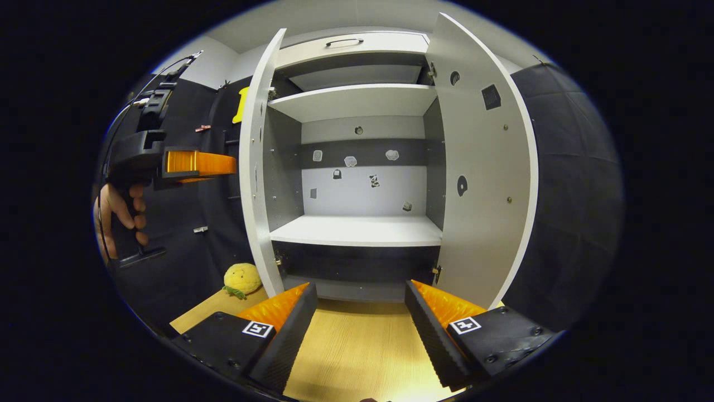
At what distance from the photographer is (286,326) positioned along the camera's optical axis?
7.8 centimetres

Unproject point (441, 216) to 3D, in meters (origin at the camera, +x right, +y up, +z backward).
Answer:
(0.227, -0.034, -0.447)

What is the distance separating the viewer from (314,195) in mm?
663

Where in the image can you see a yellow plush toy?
(242, 277)

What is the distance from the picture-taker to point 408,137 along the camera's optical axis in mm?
577

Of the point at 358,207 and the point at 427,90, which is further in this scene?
the point at 358,207

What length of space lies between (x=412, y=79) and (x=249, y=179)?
0.676 m

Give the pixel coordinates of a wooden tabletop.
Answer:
[357,358]

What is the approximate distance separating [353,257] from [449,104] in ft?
2.066

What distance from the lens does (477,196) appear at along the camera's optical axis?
23.2 cm

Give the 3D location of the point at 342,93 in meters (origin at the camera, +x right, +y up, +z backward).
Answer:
(-0.043, 0.352, -0.403)

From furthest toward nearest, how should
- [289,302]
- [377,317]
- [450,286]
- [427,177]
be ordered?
[427,177]
[377,317]
[450,286]
[289,302]

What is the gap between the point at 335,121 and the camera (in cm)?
60.5

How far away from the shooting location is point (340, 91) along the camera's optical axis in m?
0.389

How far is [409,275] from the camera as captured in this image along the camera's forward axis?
518mm

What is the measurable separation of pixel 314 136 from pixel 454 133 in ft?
1.680

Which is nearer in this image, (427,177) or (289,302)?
(289,302)

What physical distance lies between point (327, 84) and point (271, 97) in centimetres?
26.6

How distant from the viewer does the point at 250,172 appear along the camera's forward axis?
37.2 cm

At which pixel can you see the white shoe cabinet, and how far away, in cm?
(357, 229), 49.4 cm
